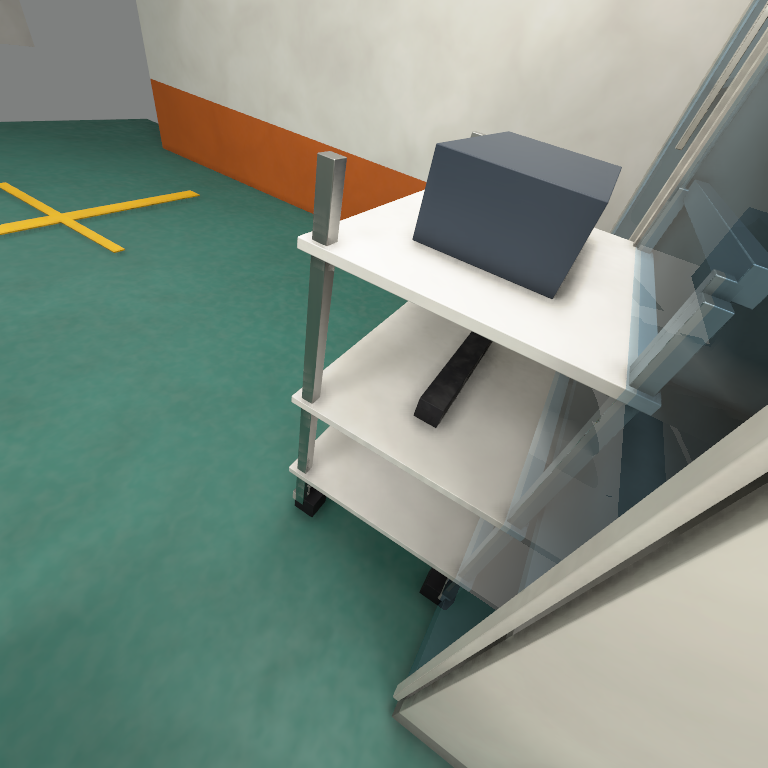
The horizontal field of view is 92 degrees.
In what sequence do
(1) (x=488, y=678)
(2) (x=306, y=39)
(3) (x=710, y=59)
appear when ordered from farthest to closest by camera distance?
(2) (x=306, y=39) > (3) (x=710, y=59) > (1) (x=488, y=678)

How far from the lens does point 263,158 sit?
287.5 cm

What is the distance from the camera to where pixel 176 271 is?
196.8 cm

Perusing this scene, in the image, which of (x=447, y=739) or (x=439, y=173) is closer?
(x=439, y=173)

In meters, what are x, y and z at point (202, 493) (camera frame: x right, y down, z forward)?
(-0.557, 0.336, 1.131)

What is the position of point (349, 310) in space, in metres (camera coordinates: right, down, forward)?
(-0.189, -0.403, 2.024)

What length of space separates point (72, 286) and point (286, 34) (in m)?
2.024

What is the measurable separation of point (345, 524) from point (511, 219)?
95.9 cm

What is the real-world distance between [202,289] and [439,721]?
1.945 metres

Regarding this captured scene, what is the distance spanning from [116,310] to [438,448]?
1.642 m

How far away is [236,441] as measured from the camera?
128.7 centimetres

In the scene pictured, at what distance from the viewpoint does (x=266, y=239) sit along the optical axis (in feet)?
8.014

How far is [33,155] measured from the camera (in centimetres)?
268.0

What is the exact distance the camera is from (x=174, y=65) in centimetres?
283.4

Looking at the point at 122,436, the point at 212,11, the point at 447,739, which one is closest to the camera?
the point at 447,739

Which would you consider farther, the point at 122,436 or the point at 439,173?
the point at 122,436

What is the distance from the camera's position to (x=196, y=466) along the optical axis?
1.191m

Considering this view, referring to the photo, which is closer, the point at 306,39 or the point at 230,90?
the point at 306,39

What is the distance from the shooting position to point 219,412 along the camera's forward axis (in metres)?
1.362

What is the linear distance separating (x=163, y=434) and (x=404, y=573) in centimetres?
91.1

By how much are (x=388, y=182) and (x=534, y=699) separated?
8.815ft

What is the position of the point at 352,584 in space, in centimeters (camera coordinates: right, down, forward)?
(-8.8, 56.0, 102.9)

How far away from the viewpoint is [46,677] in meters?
0.781
